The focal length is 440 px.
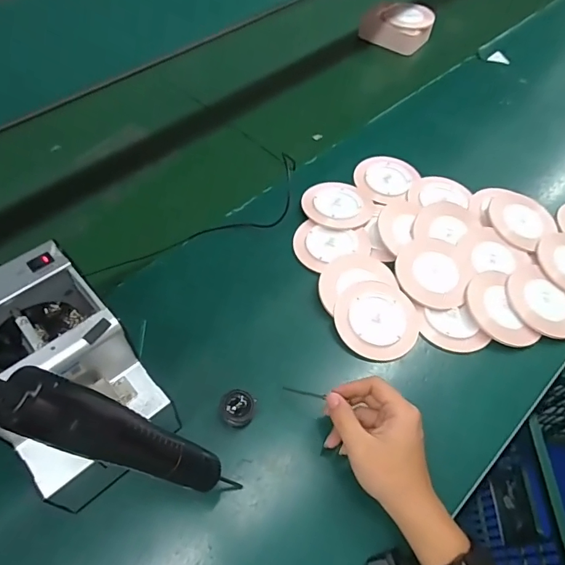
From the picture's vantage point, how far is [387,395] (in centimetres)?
41.9

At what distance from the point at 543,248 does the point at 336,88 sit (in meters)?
0.45

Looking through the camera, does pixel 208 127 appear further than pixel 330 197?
Yes

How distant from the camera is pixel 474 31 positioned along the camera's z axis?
1.20 metres

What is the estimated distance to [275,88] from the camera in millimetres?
793

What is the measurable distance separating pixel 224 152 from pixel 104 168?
0.19 m

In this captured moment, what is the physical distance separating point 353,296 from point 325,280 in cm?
4.0

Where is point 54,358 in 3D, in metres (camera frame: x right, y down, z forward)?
(-0.180, 0.060, 0.335)

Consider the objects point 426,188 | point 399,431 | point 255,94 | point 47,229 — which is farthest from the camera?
point 255,94

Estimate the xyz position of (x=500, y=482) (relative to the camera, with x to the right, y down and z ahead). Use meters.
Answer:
(0.441, 0.408, 0.913)

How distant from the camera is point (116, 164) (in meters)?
0.66

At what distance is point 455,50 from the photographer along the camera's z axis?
1.12 metres

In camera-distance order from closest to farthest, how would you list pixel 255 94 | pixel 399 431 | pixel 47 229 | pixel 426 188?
pixel 399 431, pixel 47 229, pixel 426 188, pixel 255 94

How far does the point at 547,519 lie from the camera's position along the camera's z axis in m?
0.76

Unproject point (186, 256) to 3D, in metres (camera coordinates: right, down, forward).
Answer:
(-0.129, -0.034, 0.579)

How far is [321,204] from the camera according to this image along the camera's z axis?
630 mm

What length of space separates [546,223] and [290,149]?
1.276ft

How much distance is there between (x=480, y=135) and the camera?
2.984ft

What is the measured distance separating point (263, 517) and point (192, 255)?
54.0 centimetres

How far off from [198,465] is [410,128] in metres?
0.71

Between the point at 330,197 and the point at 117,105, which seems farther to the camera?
the point at 117,105

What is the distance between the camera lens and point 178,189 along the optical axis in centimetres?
66.0

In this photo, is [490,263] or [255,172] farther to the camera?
[255,172]
